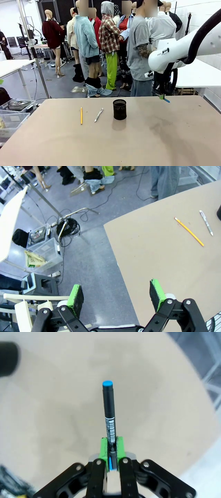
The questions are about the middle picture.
1. Can you tell how far the pencil @ <189, 231> is from the camera, in feet? Answer in a sentence.
From where the picture was taken, the pencil @ <189, 231> is about 1.5 ft away.
2. Can you tell how far pixel <62, 195> is from the camera, in feet? Answer in a sentence.
From where the picture was taken, pixel <62, 195> is about 8.1 ft away.
3. Can you tell how far pixel <48, 186> is from the camera, in feet? Answer in a sentence.
From where the picture was taken, pixel <48, 186> is about 9.2 ft away.
4. Can you tell how far pixel <18, 273> is from the camera, in feet? Answer in a sentence.
From where the picture was taken, pixel <18, 273> is about 6.7 ft away.
5. Can you tell how far pixel <69, 193> is from the camera, in feet? Answer in a sentence.
From where the picture was taken, pixel <69, 193> is about 7.8 ft away.
